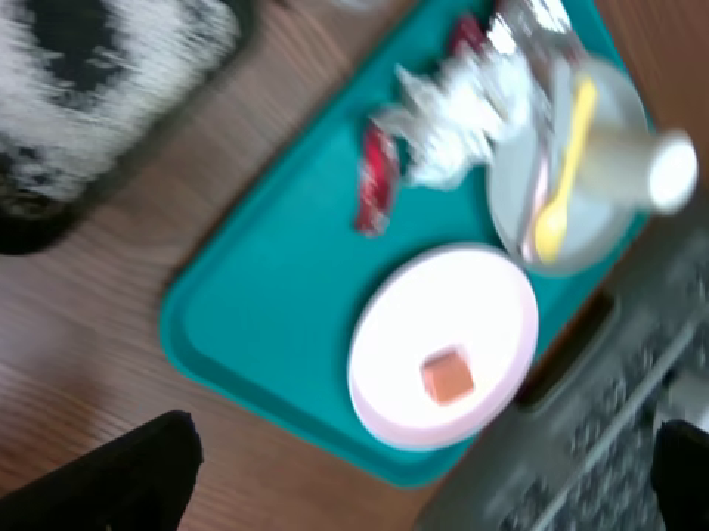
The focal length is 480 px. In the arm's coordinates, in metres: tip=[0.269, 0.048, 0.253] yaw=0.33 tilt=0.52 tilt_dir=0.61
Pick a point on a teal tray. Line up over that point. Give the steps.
Teal tray: pixel (266, 300)
Going straight down, the gripper lands at: (230, 207)
Gap right in the image ≈ 0.016 m
Gap up in the image ≈ -0.069 m
Image right, in the arm's axes = (cos(yaw), sin(yaw)) = (cos(0.33), sin(0.33)) = (0.946, 0.324)
Image up, in the arm's axes = (-sin(yaw), cos(yaw)) = (-0.324, 0.946)
Move = gap right · image right + gap up · image up = 0.016 · (0.946, 0.324) + (-0.069) · (-0.324, 0.946) = (0.037, -0.060) m
Target = tip + move = (0.269, 0.048) + (0.037, -0.060) = (0.306, -0.012) m
Distance to move = √(0.037² + (-0.060)²) = 0.070 m
Lined up already (within 0.02 m)? 0.070 ≥ 0.02, so no
